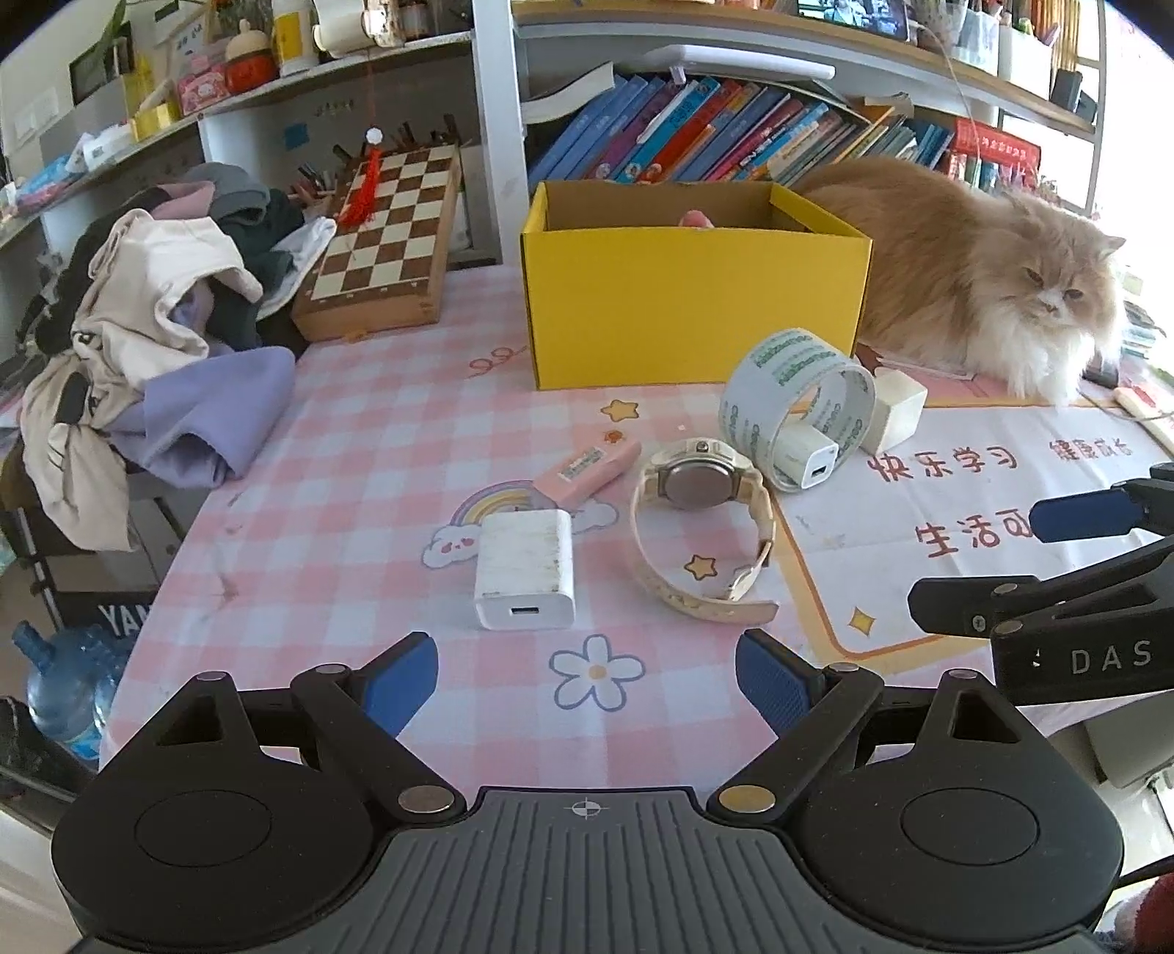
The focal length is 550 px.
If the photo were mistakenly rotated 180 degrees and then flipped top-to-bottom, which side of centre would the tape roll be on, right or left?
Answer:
left
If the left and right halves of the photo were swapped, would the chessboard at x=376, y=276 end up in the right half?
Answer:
yes
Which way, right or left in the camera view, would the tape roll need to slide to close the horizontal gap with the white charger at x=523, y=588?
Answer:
left
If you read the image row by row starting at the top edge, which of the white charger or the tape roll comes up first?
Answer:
the tape roll
